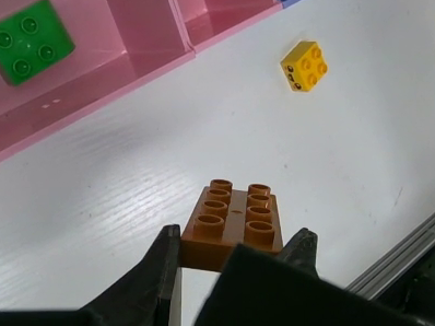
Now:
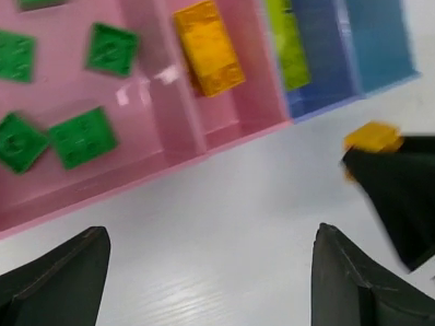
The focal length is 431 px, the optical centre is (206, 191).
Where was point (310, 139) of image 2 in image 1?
[285, 26]
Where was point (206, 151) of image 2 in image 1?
[192, 47]
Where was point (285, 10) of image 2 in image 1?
out of view
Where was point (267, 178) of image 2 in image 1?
[243, 76]
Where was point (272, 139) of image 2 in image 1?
[246, 29]
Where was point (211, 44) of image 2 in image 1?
out of view
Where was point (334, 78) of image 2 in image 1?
out of view
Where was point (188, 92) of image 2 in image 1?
out of view
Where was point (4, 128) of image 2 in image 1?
out of view
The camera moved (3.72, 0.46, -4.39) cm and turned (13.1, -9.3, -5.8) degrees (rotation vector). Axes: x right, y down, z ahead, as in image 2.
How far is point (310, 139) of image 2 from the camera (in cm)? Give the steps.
In image 1: (285, 26)
Lens distortion: small
Without the rotation = (285, 26) rotated by (-13.1, 9.3, 5.8) degrees = (365, 139)
Disparity in x = 365 - 310 = 55 px
Pixels from centre = 365 - 206 = 159 px
Depth = (focal length × move right - pixels from centre × move ahead) / disparity = (431 × 3.72 - 159 × (-4.39)) / 55 = (1603.32 - (-698.01)) / 55 = 2301.33 / 55 = 41.8 cm
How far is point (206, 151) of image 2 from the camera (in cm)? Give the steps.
In image 1: (192, 47)
Lens distortion: small
Without the rotation = (192, 47) rotated by (-13.1, 9.3, 5.8) degrees = (271, 152)
Disparity in x = 271 - 206 = 65 px
Pixels from centre = 271 - 206 = 65 px
Depth = (focal length × move right - pixels from centre × move ahead) / disparity = (431 × 3.72 - 65 × (-4.39)) / 65 = (1603.32 - (-285.35)) / 65 = 1888.67 / 65 = 29.1 cm
